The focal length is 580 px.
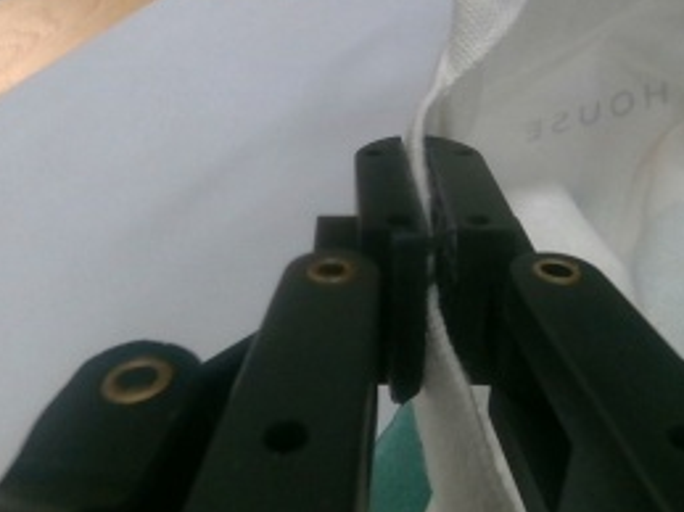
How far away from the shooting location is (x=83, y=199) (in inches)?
9.44

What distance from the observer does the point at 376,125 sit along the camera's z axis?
0.831 ft

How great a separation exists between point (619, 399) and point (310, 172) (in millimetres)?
197

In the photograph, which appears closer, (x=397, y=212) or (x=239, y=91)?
(x=397, y=212)

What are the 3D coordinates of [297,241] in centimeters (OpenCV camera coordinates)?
(-1.7, -0.6, 22.5)

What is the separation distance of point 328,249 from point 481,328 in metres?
0.03

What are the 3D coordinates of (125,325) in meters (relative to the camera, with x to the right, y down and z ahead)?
(-0.077, 0.025, 0.211)

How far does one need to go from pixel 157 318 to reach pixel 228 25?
0.16 m

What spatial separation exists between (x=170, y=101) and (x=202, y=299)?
0.10 m

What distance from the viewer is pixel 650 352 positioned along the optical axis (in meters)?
0.06

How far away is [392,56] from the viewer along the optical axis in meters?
0.27

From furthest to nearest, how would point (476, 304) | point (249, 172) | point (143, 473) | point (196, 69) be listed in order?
point (196, 69) → point (249, 172) → point (476, 304) → point (143, 473)

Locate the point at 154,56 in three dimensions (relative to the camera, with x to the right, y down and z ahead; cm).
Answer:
(-9.1, -9.7, 28.1)

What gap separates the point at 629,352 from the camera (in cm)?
6.2

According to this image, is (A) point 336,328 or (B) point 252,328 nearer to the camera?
(A) point 336,328

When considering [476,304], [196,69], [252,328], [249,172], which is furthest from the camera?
[196,69]

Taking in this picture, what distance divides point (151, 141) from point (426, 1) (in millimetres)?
156

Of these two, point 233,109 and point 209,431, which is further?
point 233,109

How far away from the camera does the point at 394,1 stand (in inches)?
11.58

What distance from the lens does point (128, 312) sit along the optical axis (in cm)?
21.3

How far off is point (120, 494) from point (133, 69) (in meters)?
0.26

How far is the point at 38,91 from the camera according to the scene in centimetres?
27.3

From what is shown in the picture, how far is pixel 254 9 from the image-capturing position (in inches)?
11.63
